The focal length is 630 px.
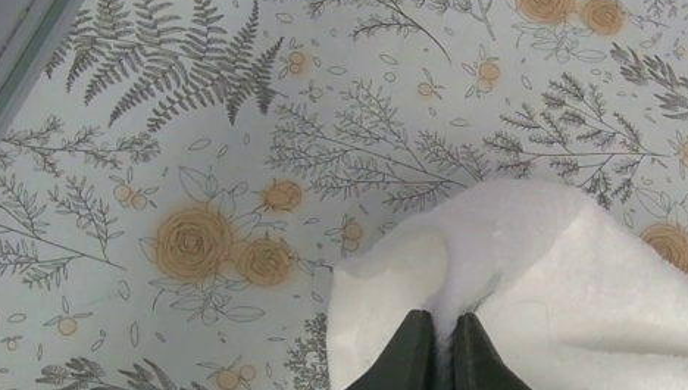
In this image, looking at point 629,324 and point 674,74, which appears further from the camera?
point 674,74

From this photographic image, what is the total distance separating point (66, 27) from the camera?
400 millimetres

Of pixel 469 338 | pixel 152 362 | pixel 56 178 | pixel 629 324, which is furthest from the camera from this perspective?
pixel 56 178

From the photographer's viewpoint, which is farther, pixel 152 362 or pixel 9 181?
pixel 9 181

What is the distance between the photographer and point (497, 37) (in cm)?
39.4

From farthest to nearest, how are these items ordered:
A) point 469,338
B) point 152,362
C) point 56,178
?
point 56,178 > point 152,362 > point 469,338

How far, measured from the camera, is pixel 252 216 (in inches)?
14.63

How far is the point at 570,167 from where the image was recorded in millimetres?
375

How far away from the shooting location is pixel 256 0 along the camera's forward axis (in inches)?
15.80

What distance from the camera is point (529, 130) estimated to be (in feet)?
1.247

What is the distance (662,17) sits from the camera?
1.301 feet

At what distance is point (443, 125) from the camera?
1.253 ft

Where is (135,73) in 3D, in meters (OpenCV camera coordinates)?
(-0.116, -0.069, 0.392)

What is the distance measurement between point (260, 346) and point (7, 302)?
0.133 m

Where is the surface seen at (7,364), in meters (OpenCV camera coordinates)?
(-0.173, 0.089, 0.357)

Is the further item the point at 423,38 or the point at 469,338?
the point at 423,38

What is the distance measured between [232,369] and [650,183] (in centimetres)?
27.2

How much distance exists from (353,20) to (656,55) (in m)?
0.196

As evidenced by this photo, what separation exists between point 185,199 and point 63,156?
0.229ft

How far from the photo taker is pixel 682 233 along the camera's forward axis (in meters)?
0.364

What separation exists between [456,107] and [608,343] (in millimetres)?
168

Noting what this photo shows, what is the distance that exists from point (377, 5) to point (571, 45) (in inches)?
4.91

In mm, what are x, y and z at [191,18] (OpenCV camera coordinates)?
(-86, -103, 399)
